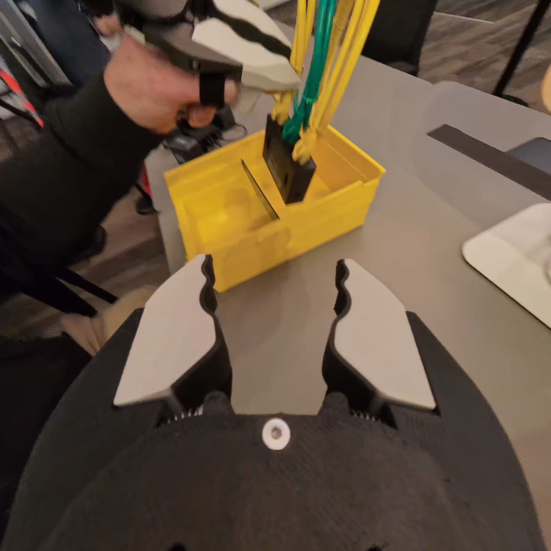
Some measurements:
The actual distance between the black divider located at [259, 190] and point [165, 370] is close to 35.5 centimetres.
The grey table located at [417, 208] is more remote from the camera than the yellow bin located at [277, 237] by 7.0 centimetres.
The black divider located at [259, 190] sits 37.9 centimetres from the camera.
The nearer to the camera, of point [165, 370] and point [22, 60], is point [165, 370].
